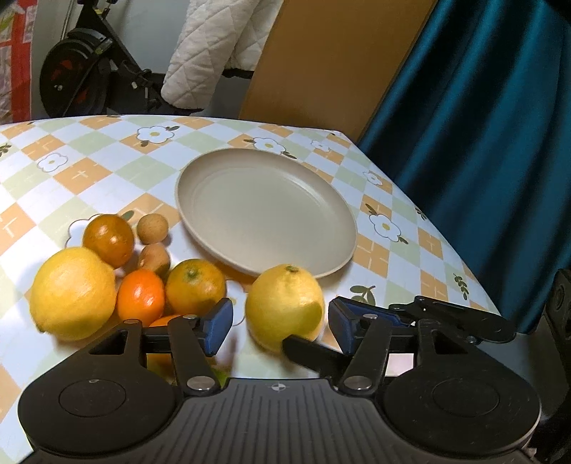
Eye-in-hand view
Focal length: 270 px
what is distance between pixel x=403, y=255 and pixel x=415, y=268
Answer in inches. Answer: 1.0 in.
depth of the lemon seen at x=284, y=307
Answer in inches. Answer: 6.1 in.
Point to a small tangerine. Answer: x=141, y=294
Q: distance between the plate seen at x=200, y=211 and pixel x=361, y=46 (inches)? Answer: 20.9 in.
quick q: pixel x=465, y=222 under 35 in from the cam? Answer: Yes.
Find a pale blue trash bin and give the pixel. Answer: Not found.
